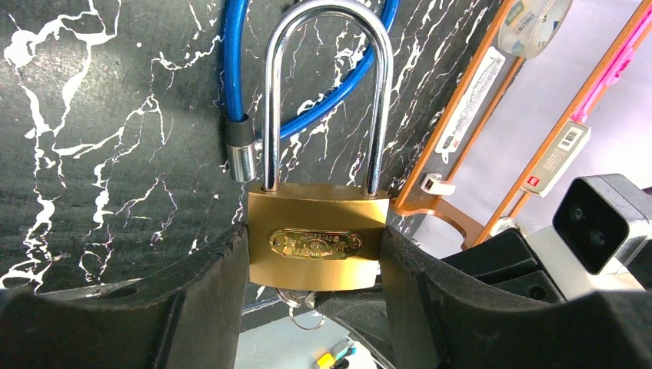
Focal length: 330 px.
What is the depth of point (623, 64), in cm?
44.5
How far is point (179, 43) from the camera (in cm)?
22.4
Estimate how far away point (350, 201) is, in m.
0.130
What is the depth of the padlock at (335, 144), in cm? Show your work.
Real span: about 4.7 cm
Edges: (263, 143), (383, 146)
Span in pixels = sqrt((383 - 263)^2 + (146 - 143)^2) = 120 px
Depth = focal length * real span / span in pixels = 330 * 4.7 / 120 = 12.9 cm
